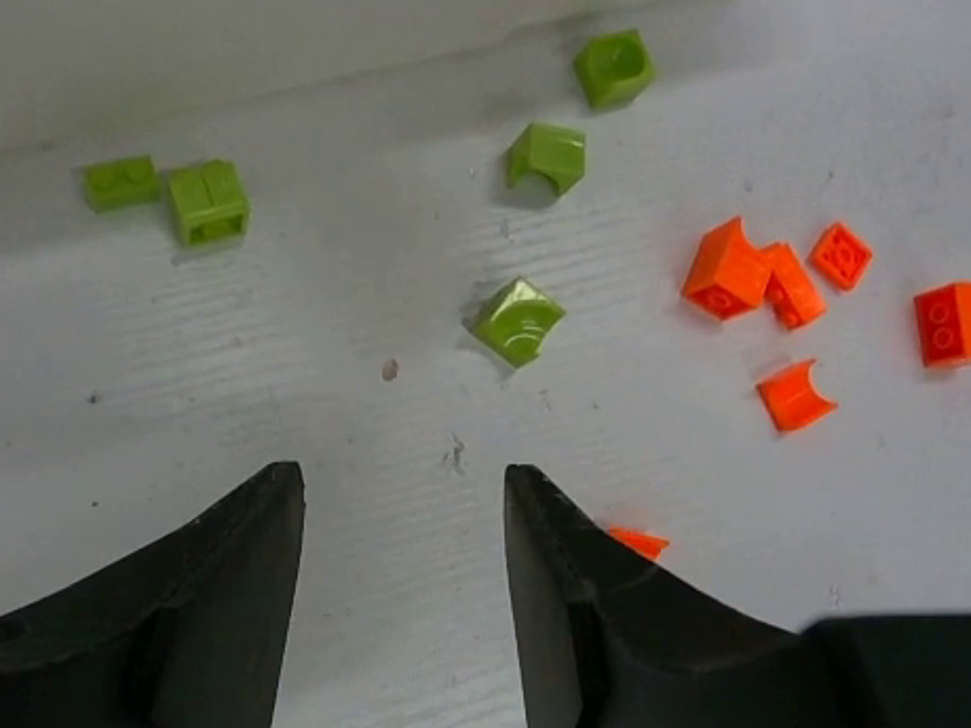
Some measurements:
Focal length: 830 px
Operator: How wide should I open the fingers to get around the green brick at (518, 317)?
Robot: 1.7 cm or so.
Operator: Can I get the width of the green lego at (617, 68)?
Robot: Best guess: 2.0 cm.
Operator: Between the green brick at (518, 317) and the green lego at (617, 68), what's the distance?
Robot: Somewhere around 8.3 cm.
